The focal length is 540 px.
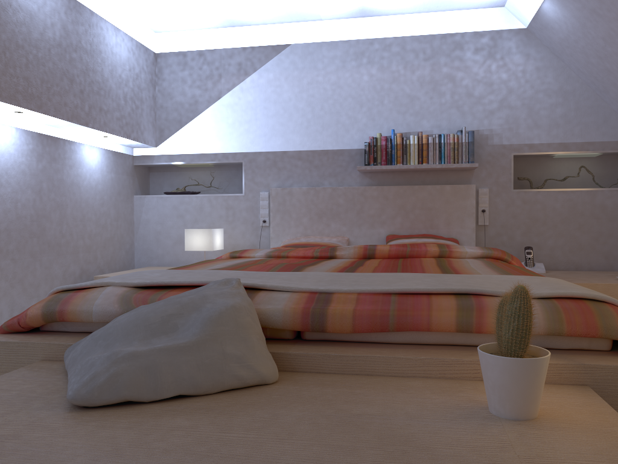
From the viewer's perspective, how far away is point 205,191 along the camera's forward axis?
16.4 feet

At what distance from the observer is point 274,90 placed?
179 inches

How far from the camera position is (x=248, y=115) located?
458 cm

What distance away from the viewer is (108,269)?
438 centimetres

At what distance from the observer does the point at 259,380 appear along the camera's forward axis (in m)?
1.31

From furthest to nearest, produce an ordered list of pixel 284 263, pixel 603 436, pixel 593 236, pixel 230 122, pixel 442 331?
pixel 230 122 > pixel 593 236 > pixel 284 263 > pixel 442 331 > pixel 603 436

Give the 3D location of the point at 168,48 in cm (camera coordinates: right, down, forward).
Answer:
(-123, -161, 470)

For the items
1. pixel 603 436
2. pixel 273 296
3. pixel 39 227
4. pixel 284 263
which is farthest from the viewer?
pixel 39 227

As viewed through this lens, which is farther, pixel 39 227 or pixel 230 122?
pixel 230 122

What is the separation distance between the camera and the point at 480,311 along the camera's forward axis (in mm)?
1454

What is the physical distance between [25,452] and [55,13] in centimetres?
321

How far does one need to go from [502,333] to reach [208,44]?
4180mm

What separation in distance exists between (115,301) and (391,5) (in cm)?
342

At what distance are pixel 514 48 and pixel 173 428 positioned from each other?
4.08 metres

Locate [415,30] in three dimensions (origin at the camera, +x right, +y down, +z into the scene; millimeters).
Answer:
(859, -1623, 4317)

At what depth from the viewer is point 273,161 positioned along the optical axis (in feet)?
14.9

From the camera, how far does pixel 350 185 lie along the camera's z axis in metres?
4.44

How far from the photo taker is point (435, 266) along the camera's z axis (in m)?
2.50

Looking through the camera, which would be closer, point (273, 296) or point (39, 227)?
point (273, 296)

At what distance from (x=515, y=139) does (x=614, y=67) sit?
834mm

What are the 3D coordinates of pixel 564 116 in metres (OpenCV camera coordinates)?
(1.97, -0.89, 4.12)

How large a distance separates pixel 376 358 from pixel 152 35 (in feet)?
13.6

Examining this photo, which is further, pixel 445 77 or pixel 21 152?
pixel 445 77
